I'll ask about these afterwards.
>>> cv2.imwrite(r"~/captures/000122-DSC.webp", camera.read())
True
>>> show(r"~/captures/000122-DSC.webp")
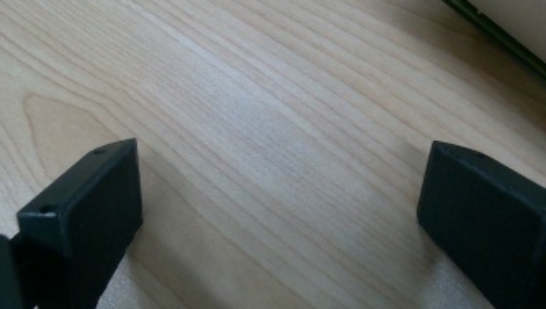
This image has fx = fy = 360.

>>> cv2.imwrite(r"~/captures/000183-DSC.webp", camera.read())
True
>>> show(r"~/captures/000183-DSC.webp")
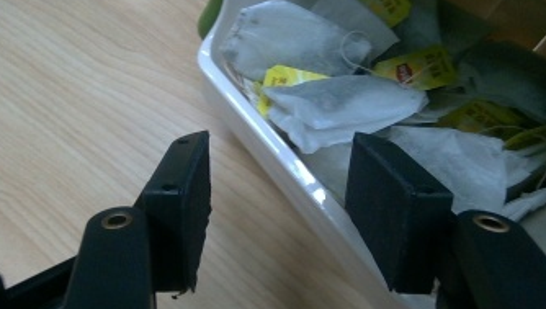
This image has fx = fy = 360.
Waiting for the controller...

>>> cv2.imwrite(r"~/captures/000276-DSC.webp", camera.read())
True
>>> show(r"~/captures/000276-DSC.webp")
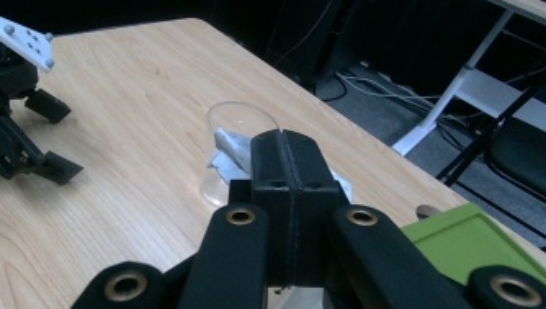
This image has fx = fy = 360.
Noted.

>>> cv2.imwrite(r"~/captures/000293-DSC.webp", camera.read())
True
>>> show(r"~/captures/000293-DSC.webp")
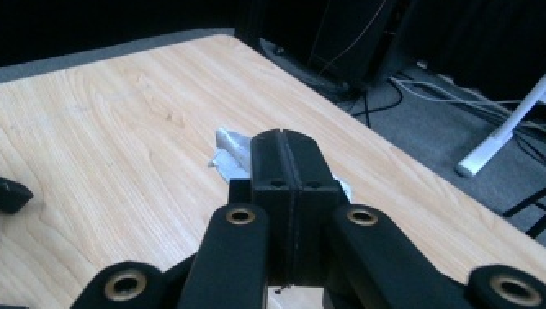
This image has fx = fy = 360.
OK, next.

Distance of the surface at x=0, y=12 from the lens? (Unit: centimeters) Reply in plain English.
78.8cm, roughly.
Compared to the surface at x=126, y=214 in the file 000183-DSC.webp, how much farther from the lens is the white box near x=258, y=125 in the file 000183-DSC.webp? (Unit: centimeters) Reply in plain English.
It's 6.6cm deeper.
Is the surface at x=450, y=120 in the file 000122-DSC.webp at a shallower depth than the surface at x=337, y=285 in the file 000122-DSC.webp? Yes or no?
No.
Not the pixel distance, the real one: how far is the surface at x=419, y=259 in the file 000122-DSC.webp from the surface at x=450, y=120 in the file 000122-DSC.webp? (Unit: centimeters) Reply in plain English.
Roughly 4.9cm in a straight line.
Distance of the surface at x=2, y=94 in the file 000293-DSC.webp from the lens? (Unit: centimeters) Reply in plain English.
The camera is 35.4cm from the surface at x=2, y=94 in the file 000293-DSC.webp.
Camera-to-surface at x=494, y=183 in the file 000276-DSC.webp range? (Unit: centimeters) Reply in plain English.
It's 173.6cm away.
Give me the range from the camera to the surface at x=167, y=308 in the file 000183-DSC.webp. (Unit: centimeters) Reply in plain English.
Around 14.9cm.
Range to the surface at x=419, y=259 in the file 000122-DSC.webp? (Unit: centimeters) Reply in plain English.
I'd say 10.0cm.
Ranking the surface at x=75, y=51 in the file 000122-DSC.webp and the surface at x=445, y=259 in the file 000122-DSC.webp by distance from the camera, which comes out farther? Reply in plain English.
the surface at x=75, y=51 in the file 000122-DSC.webp
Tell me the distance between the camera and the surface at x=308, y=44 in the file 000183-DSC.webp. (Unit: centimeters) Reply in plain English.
Approximately 16.2cm.
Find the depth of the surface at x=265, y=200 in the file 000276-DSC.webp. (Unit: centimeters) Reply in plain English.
Roughly 8.3cm.
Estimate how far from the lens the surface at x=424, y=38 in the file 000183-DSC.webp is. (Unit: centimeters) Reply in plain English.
It's about 17.5cm away.
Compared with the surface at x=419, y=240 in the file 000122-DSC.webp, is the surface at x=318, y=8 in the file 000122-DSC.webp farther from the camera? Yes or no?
Yes.
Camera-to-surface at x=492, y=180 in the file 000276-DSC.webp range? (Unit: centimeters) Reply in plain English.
Roughly 175.5cm.
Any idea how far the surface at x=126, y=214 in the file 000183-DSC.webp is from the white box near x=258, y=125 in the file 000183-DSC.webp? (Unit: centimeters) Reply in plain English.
Somewhere around 7.3cm.
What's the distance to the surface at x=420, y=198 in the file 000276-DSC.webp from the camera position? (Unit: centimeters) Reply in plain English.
48.1cm or so.
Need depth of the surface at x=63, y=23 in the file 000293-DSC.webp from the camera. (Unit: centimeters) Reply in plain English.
It's roughly 90.7cm from the lens.
